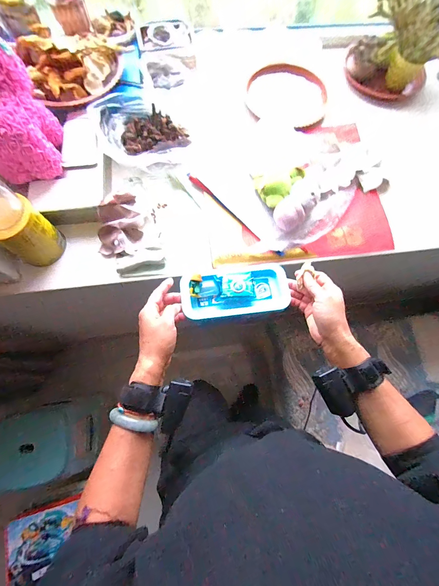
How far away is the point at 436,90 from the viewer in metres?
0.82

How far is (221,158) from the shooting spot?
0.67 metres

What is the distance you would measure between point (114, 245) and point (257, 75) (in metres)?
0.65

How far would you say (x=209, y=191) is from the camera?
2.149ft

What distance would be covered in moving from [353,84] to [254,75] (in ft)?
0.99

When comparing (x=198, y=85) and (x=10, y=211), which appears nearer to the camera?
(x=10, y=211)

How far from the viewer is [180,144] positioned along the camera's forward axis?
663 millimetres

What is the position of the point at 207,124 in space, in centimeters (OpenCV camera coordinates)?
(-3.0, -44.2, 69.5)

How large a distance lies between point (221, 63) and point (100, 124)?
0.40 meters

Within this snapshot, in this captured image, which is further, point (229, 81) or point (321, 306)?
point (229, 81)

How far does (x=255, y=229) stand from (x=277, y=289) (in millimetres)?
225

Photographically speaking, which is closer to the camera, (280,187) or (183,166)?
(280,187)

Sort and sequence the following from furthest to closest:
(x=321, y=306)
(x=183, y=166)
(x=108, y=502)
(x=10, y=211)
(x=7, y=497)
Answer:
(x=7, y=497)
(x=183, y=166)
(x=10, y=211)
(x=321, y=306)
(x=108, y=502)

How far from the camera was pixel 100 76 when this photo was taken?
2.082 ft

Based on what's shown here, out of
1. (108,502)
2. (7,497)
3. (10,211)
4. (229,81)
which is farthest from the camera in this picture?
(7,497)

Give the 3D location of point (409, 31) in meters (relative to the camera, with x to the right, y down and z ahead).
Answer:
(0.499, -0.688, 0.697)

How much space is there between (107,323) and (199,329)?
402 mm

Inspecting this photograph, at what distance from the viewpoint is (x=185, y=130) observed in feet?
2.23

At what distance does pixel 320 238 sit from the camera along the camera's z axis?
2.092 feet

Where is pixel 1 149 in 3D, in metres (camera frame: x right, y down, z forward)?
(-0.412, -0.270, 0.499)

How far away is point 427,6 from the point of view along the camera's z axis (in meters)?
0.71

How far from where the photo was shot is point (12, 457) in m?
0.87

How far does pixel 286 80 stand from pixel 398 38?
11.70 inches
